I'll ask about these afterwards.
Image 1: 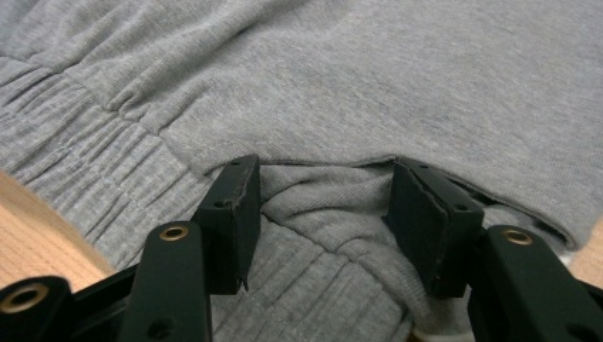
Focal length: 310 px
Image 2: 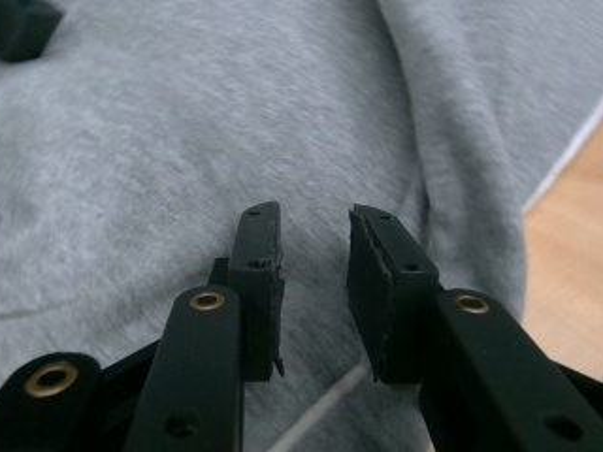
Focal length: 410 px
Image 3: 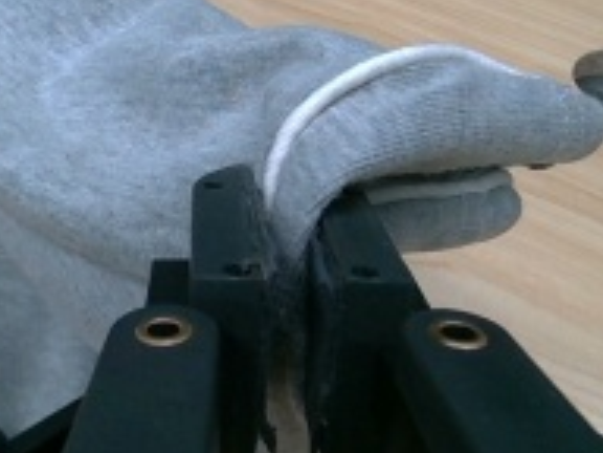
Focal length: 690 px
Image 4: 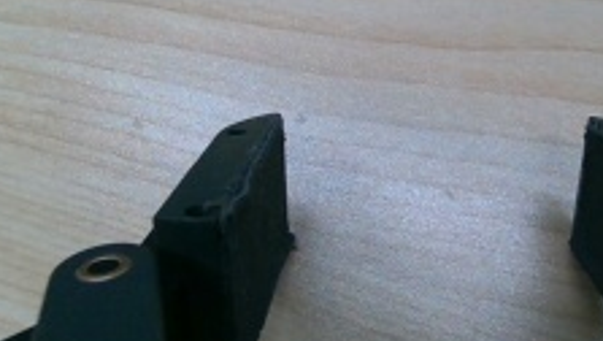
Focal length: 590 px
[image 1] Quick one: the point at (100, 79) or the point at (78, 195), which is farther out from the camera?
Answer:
The point at (100, 79).
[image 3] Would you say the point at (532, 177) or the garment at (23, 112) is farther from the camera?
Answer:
The point at (532, 177).
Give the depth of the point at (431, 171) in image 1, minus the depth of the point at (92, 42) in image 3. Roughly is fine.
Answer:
-7 centimetres.
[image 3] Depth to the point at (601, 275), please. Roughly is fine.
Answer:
29 centimetres.
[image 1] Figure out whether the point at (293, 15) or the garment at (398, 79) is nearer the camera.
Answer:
The garment at (398, 79).
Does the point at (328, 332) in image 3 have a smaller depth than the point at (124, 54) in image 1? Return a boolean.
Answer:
True
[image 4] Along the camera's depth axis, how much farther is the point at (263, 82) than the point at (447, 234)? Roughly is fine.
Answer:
2 centimetres.
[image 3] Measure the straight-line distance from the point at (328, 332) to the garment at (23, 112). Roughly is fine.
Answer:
10 centimetres.
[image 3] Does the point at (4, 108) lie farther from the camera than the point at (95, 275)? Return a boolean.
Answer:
True
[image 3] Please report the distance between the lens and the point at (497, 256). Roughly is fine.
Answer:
29 centimetres.
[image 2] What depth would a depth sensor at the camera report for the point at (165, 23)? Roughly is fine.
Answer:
14 centimetres.
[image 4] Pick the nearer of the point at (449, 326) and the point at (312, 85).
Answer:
The point at (449, 326).
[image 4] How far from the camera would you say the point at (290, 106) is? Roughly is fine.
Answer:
12 centimetres.
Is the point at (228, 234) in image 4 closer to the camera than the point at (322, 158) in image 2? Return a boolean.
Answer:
True
